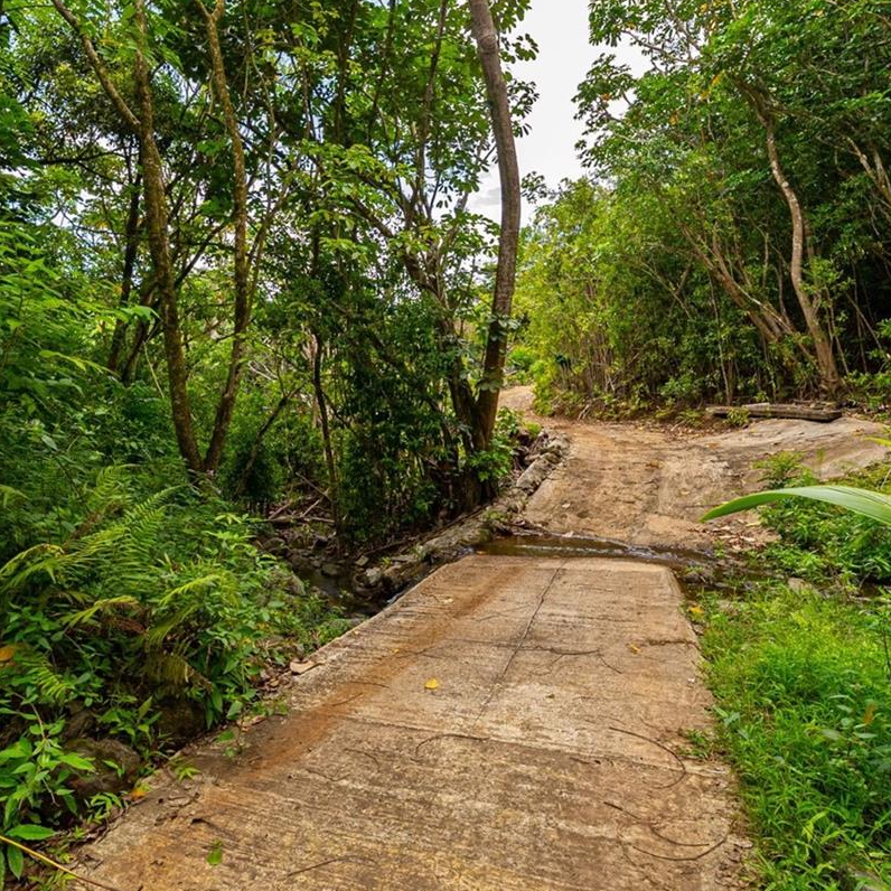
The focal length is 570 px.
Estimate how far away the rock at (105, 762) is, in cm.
187.6
